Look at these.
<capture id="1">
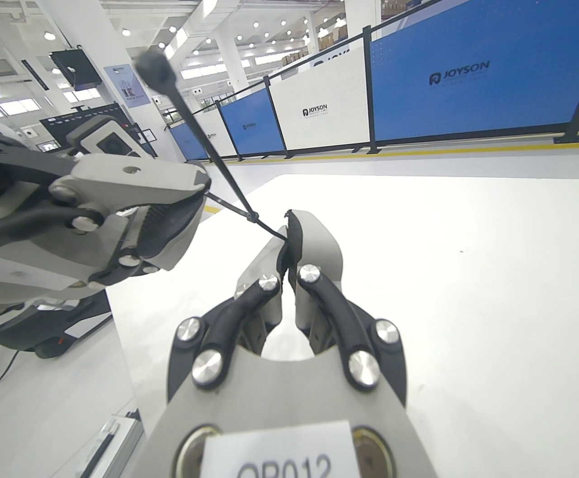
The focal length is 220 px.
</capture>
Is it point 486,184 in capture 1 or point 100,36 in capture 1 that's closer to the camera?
Point 486,184 in capture 1.
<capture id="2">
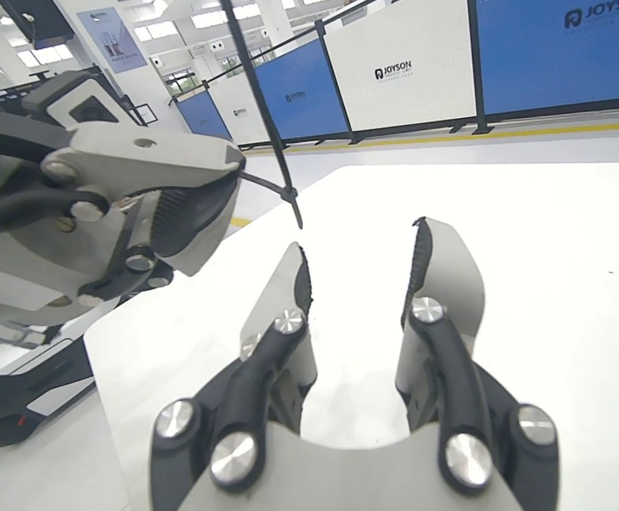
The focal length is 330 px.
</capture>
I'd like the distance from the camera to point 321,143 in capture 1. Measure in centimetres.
Approx. 280 cm.
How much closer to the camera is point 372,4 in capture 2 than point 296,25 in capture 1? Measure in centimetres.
300 cm.
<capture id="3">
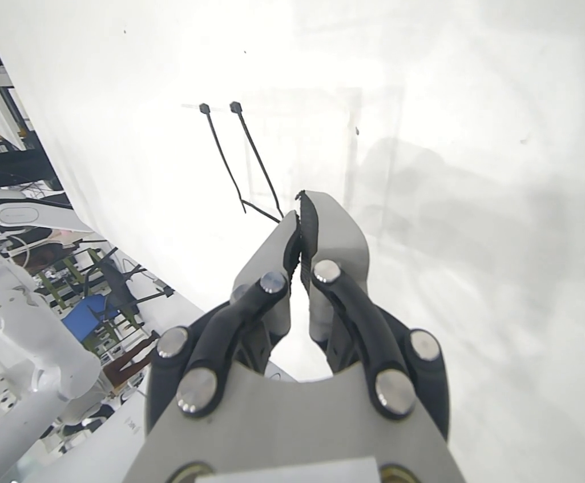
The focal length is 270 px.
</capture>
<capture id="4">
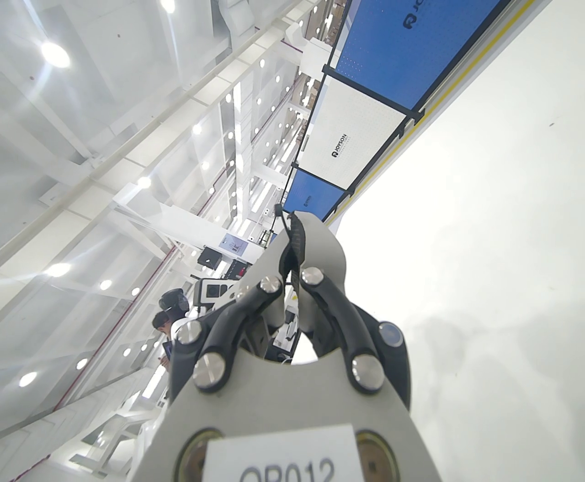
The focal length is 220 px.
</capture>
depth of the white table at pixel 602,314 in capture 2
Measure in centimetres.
Approx. 20 cm.
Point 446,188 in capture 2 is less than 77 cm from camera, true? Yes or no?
Yes.
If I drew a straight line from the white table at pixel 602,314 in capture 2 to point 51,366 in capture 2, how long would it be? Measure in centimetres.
Approx. 192 cm.
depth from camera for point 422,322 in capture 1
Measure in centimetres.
Approx. 21 cm.
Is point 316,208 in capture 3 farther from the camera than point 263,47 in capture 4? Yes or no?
No.
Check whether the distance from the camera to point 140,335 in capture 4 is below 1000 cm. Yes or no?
Yes.
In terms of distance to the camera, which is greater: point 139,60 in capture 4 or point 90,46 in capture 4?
Point 139,60 in capture 4.
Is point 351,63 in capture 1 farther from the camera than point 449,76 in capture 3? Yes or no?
Yes.
